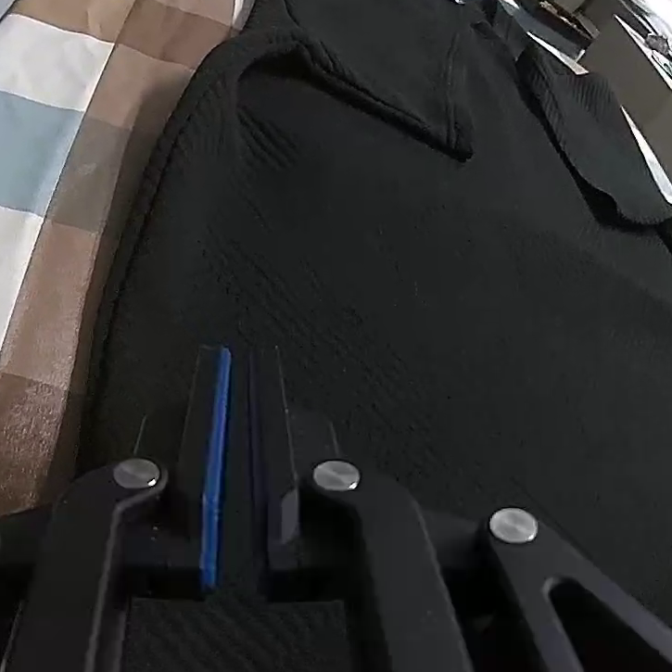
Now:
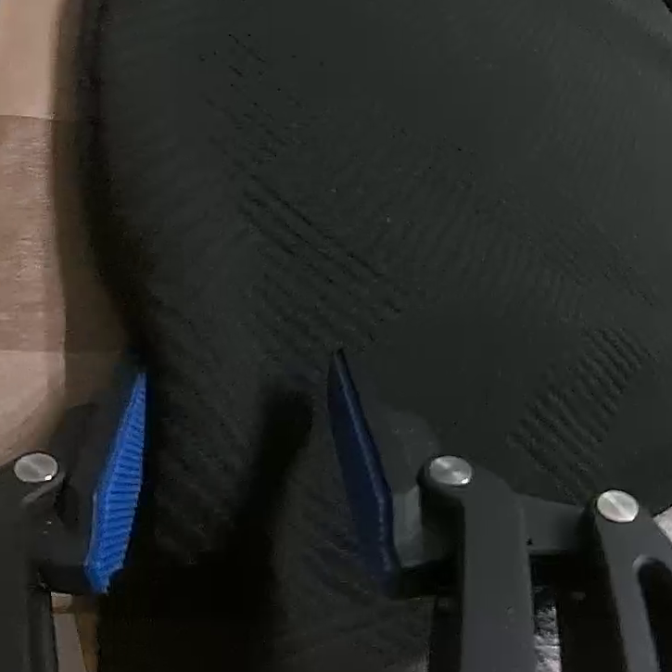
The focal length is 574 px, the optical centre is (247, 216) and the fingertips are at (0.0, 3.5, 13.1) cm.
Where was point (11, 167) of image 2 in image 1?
[27, 427]
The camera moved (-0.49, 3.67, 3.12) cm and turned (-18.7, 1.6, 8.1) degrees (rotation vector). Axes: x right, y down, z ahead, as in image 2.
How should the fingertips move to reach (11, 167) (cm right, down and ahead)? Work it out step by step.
Match in image 1: (27, 427)
Lens distortion: too large to triangulate
Depth ≈ 15.5 cm
Right of the camera ≈ -6.8 cm
Down from the camera ≈ -1.4 cm
From the fingertips = (right, down, depth) - fingertips = (-6.8, -1.4, 15.5) - (0.0, 3.5, 13.1) = (-6.8, -4.9, 2.4) cm
Is that point where the fingertips would close? no
